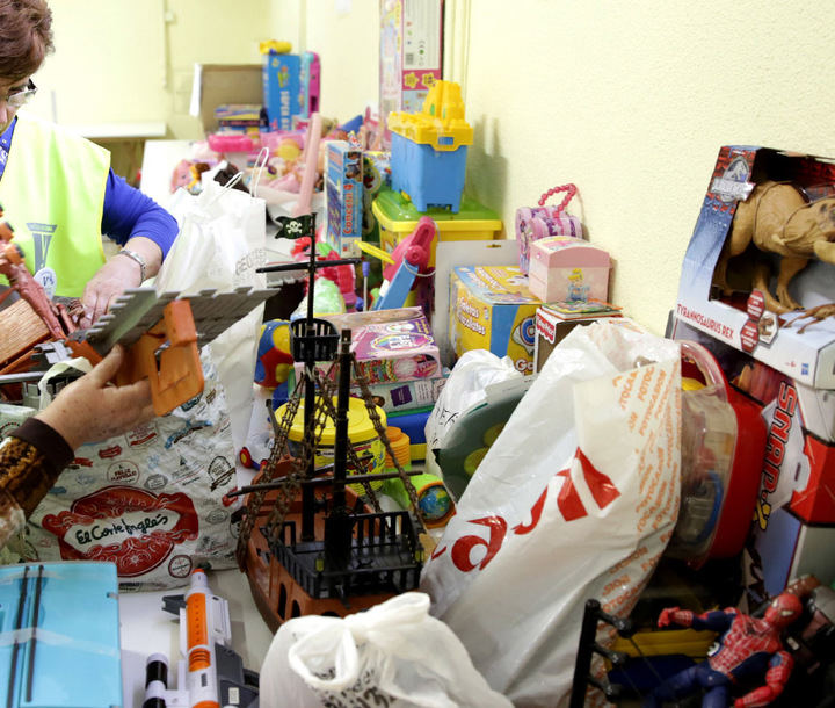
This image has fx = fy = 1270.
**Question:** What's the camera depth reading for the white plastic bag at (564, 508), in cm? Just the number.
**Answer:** 138

